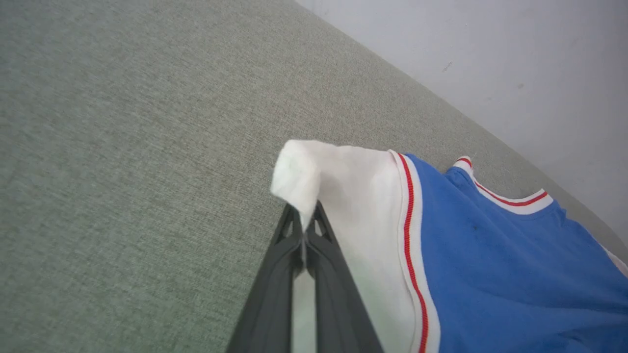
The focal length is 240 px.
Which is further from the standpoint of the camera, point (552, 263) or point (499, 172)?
point (499, 172)

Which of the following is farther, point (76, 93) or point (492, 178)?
point (492, 178)

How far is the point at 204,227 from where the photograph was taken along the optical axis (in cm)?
12.2

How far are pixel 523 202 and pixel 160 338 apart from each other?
338 millimetres

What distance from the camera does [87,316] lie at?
0.307ft

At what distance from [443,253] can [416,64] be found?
0.385m

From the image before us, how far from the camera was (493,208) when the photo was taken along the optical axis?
218 mm

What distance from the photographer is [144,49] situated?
15.7 cm

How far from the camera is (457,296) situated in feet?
0.522

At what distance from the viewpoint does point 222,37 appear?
192 mm

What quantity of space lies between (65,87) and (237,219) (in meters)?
0.118

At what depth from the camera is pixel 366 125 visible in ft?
0.687

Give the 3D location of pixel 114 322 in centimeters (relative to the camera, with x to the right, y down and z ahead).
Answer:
(-8.2, 6.2, 9.6)

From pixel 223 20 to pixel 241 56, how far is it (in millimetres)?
46

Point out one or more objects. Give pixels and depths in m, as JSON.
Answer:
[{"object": "pale wall", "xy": [490, 59], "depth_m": 0.398}]

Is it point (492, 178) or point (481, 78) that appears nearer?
point (492, 178)

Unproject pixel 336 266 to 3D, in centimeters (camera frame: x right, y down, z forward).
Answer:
(0.7, 2.7, 6.9)

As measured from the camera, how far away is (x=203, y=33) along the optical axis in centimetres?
18.6
